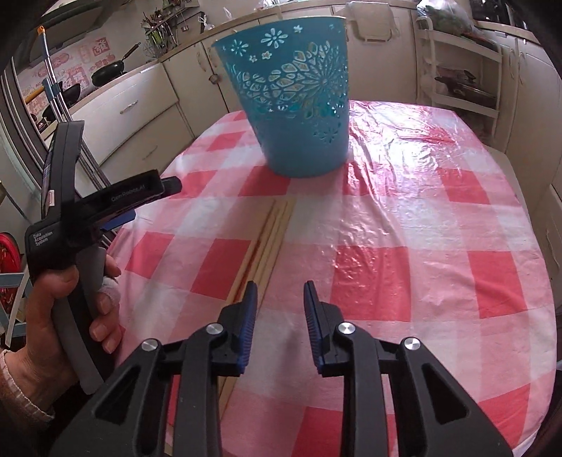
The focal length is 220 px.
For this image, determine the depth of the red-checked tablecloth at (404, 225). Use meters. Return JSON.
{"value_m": 0.156}
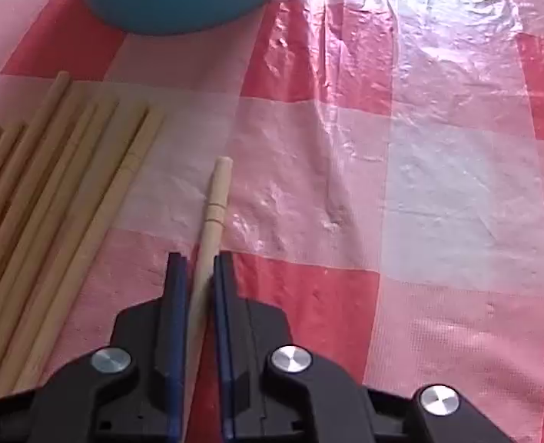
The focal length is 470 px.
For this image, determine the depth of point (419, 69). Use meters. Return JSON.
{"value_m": 0.165}
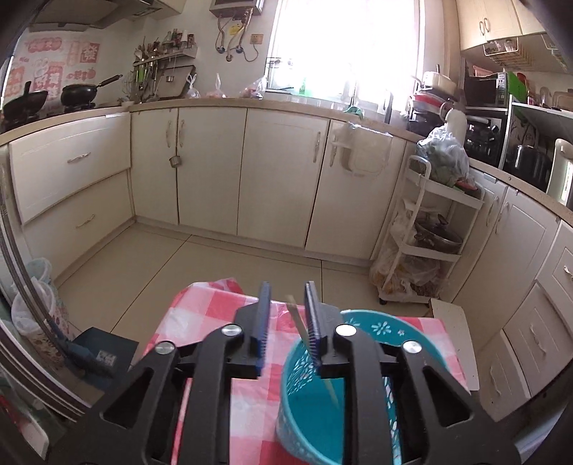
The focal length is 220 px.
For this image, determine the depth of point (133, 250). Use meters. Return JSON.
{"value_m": 1.029}
